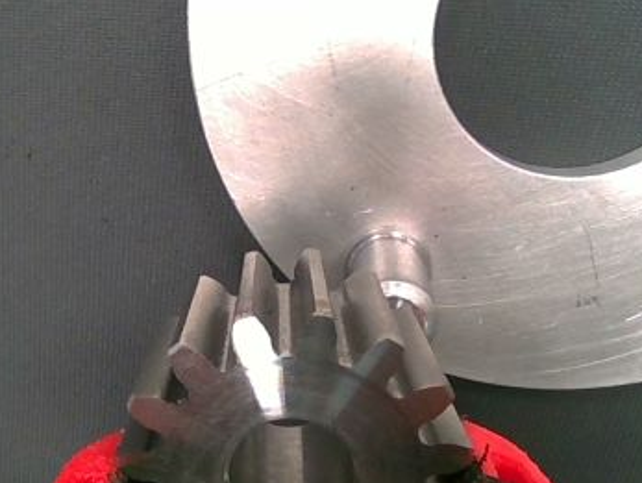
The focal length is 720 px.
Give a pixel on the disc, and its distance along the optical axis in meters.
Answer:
(367,99), 0.130 meters

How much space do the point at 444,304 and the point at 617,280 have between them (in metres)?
0.031

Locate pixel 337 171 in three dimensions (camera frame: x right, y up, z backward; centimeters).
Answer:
(0.3, 1.3, -13.4)

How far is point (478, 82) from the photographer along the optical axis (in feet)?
0.440

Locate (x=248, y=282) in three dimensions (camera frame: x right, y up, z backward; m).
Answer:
(-0.010, -0.005, -0.096)

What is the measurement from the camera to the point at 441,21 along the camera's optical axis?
131 mm

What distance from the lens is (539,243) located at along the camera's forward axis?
0.138 metres

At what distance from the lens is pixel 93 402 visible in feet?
0.526

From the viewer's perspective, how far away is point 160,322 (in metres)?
0.153

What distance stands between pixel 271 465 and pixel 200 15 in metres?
0.080

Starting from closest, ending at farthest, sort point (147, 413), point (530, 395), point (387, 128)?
point (147, 413)
point (387, 128)
point (530, 395)

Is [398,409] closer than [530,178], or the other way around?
[398,409]

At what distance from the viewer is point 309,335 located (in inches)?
3.17

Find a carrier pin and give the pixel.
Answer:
(391, 265)

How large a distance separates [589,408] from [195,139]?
0.097m

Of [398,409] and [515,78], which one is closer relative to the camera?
[398,409]

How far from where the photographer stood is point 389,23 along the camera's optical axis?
12.6 cm

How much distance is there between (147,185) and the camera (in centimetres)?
14.3

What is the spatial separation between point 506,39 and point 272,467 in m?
0.087
